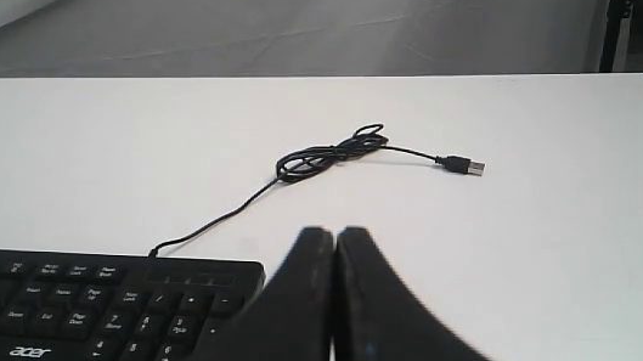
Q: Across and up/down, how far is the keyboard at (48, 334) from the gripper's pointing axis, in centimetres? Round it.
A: Left 16 centimeters, then down 15 centimeters.
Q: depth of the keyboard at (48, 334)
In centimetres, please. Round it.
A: 34 centimeters.
